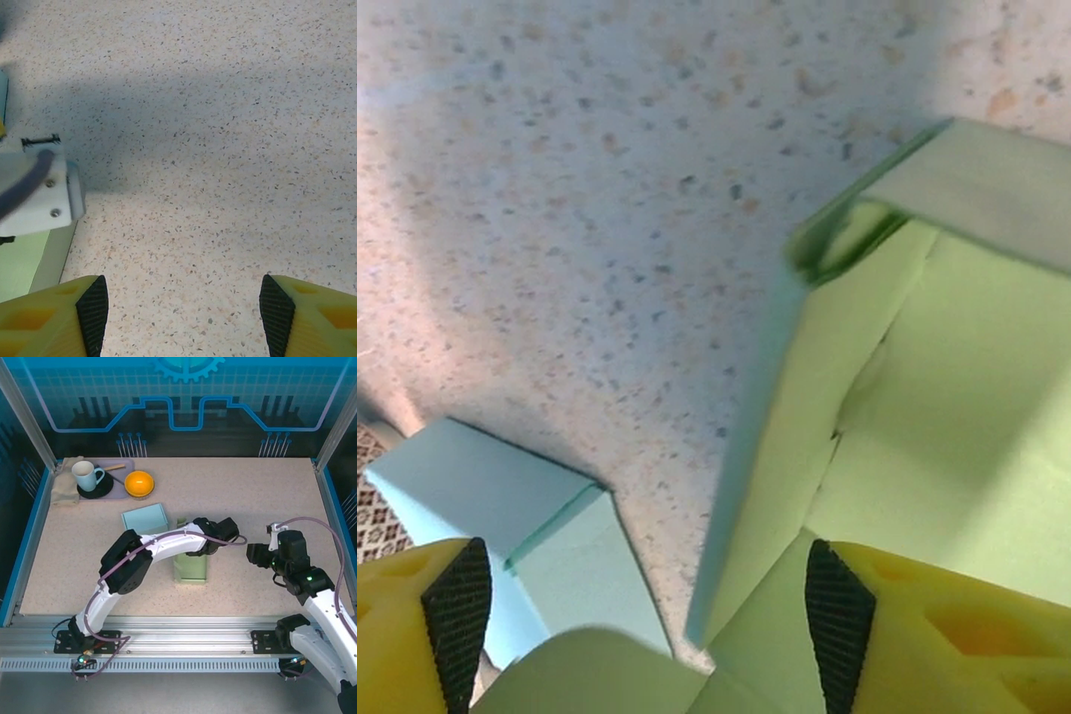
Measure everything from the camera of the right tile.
Prompt: Advance the TCP 7 cm along its approach direction: would it remain short of the light blue box located at column 499, row 497?
A: Yes B: No
Response: A

Prompt: In which direction and by how much should the end effector translate sideways to align with the light blue box located at column 499, row 497?
A: left by 5.3 cm B: right by 5.3 cm
Response: A

